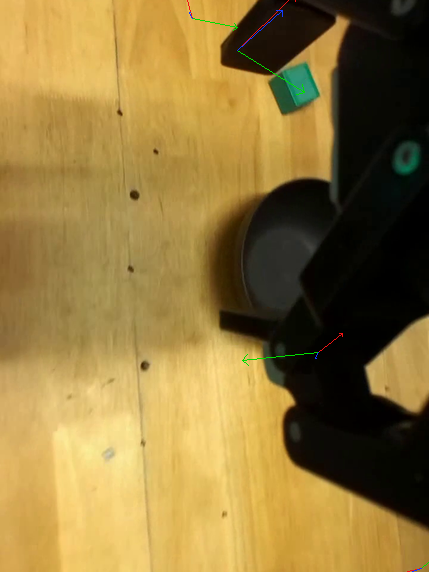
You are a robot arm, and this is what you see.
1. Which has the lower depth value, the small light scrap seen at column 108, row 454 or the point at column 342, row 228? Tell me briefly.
Closer: the point at column 342, row 228
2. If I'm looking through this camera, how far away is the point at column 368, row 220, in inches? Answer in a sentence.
The depth is 2.9 in.
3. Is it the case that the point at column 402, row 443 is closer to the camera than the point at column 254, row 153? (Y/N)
Y.
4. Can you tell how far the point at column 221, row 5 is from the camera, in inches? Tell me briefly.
Around 17.3 in.
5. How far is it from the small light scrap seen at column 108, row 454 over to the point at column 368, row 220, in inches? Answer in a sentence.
They're about 15.2 in apart.
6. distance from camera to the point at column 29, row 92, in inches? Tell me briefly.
Close to 14.8 in.
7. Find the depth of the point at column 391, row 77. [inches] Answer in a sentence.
Its depth is about 3.1 in.
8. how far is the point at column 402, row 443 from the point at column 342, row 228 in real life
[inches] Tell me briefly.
roughly 1.6 in
